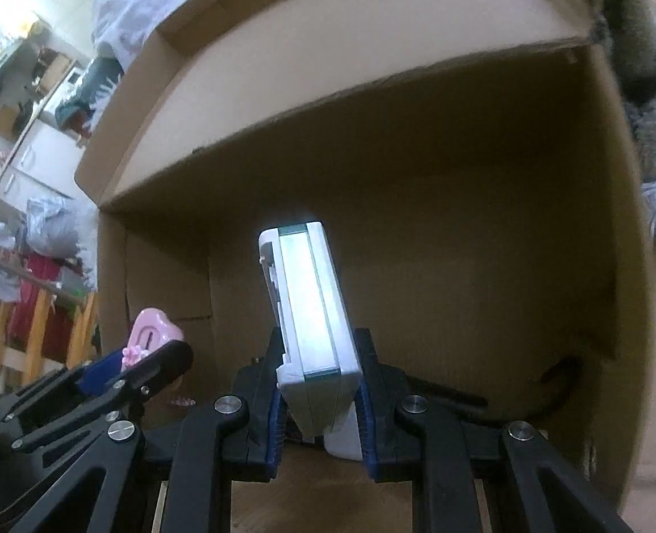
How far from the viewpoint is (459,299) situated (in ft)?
0.601

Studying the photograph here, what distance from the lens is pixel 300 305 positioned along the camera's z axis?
8.7 centimetres

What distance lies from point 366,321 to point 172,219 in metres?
0.166

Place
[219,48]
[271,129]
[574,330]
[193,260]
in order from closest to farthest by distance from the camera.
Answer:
[271,129] < [574,330] < [219,48] < [193,260]

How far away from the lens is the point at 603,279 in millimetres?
103

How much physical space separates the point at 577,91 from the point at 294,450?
0.835 ft

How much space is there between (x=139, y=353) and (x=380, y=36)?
191mm

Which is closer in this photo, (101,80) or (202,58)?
(202,58)

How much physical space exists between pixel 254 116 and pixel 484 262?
0.136 m

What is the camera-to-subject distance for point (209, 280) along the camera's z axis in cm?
28.9

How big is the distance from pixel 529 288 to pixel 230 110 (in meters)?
0.172

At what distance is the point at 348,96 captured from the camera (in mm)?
105

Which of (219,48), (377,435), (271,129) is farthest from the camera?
(219,48)

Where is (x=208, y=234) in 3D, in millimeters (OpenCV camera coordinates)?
(-104, -27, 290)

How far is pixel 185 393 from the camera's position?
10.00 inches

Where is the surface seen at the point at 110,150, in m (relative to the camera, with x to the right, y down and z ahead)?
(-0.164, -0.086, 0.217)

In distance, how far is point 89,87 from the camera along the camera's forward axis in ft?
1.327

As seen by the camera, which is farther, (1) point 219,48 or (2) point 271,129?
(1) point 219,48

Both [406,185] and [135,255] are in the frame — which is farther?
[135,255]

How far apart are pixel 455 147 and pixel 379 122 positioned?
4.8 cm

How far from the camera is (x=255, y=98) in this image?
0.136 metres

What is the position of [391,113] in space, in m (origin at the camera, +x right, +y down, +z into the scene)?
(0.023, -0.055, 0.116)

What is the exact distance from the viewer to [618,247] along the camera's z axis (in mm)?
81
